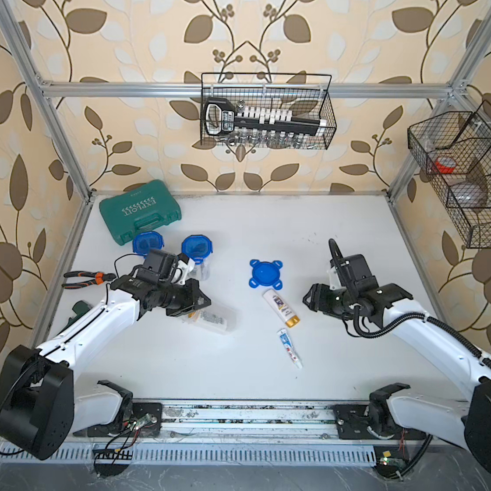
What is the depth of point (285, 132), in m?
0.88
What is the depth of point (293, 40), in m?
0.86
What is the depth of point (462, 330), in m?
0.92
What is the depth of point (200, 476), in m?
0.69
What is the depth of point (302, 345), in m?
0.87
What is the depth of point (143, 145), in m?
1.12
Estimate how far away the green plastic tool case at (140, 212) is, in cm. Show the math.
Real span ~ 24.8 cm
Edge pixels: (107, 225), (173, 199)
Apparent span = sqrt((173 - 107)**2 + (225 - 199)**2) = 71 px
Focal length ~ 320 px
Distance from the camera = focal length * real span / apparent span = 320 * 24.8 / 71 = 111.8 cm
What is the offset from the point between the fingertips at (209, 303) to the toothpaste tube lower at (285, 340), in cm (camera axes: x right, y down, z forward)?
20.5, 11.0, 4.8
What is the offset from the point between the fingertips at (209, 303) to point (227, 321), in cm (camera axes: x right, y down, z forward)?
4.9, 6.7, 6.9
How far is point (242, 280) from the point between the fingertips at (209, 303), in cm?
19.5
